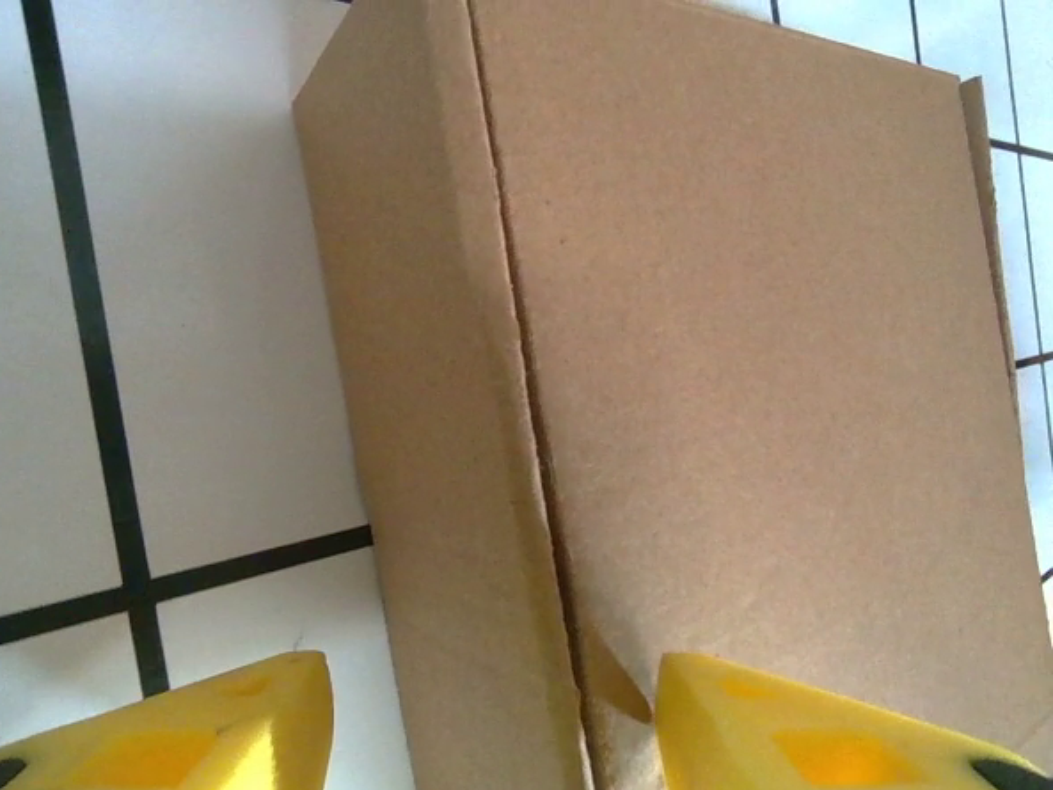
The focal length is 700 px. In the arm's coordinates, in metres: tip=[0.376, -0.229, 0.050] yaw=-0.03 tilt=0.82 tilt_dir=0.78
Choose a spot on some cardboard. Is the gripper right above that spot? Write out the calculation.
Cardboard: at (656, 258)
Going straight down, the gripper lands at: (492, 685)
Offset right in the picture ≈ 0.024 m
Offset up in the picture ≈ 0.061 m
Picture right, in the arm's axes = (cos(yaw), sin(yaw)) = (cos(-0.03), sin(-0.03)) = (1.000, -0.030)
Picture up, in the arm's axes = (-sin(yaw), cos(yaw)) = (0.030, 1.000)
Move = offset right × picture right + offset up × picture up = 0.024 × (1.000, -0.030) + 0.061 × (0.030, 1.000) = (0.026, 0.060) m
Goal = tip + move = (0.376, -0.229) + (0.026, 0.060) = (0.402, -0.169) m
Length of the move = √(0.026² + 0.060²) = 0.065 m
Lined up (within 0.02 m)? 0.065 ≥ 0.02, so no
